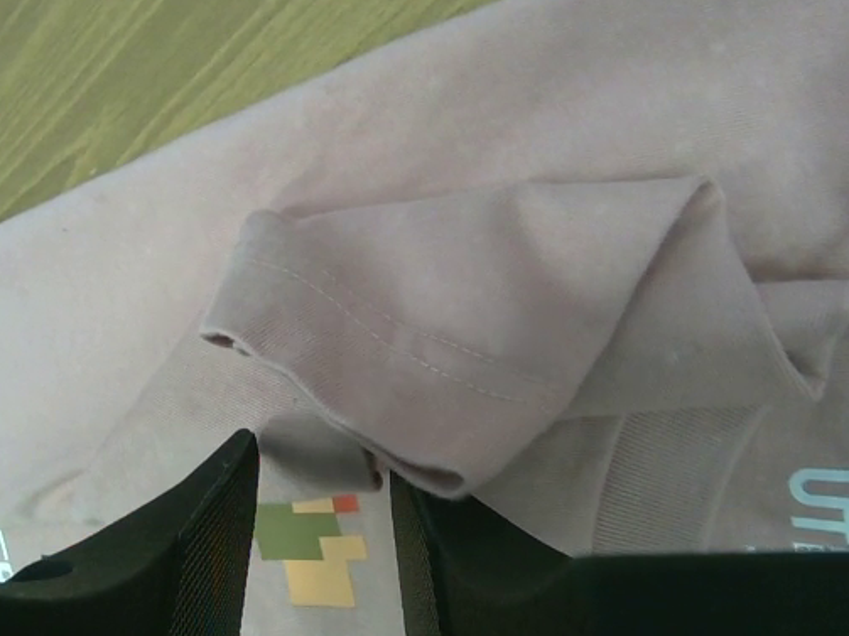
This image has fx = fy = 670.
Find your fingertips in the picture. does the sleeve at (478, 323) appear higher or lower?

higher

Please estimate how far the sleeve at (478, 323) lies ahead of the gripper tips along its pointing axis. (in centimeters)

roughly 1.0 centimeters

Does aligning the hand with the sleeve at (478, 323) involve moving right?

yes

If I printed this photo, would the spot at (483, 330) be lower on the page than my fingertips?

no

